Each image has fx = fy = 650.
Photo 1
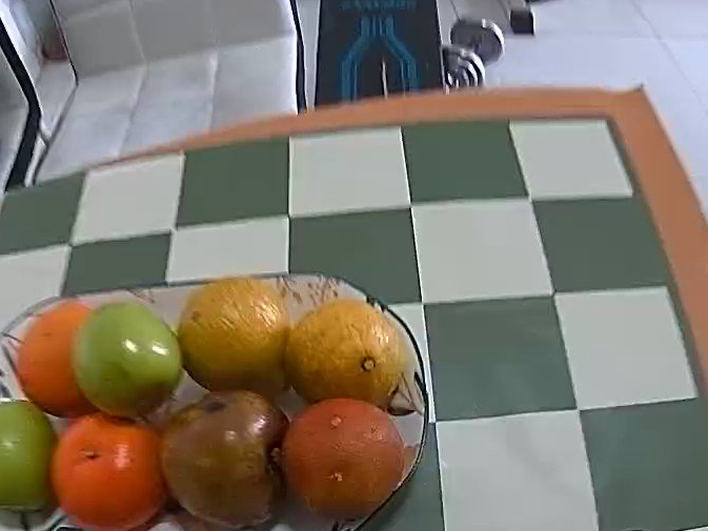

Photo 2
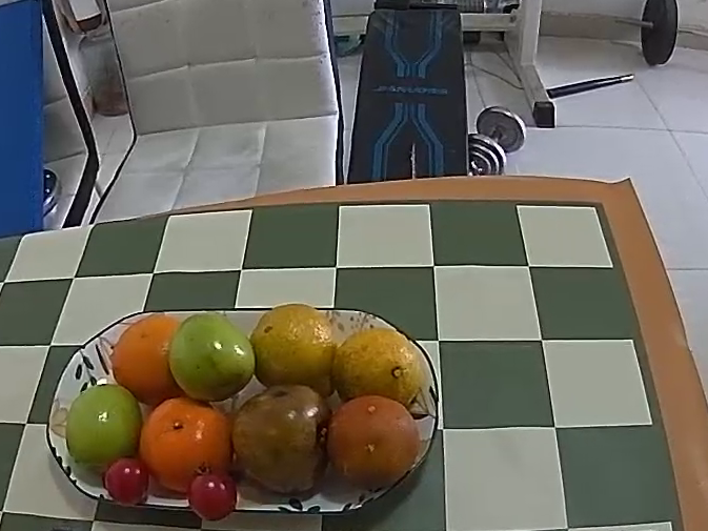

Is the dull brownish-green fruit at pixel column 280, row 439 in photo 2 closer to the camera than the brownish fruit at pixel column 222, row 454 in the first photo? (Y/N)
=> N
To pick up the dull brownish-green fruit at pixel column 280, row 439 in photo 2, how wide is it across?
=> 5.4 centimeters
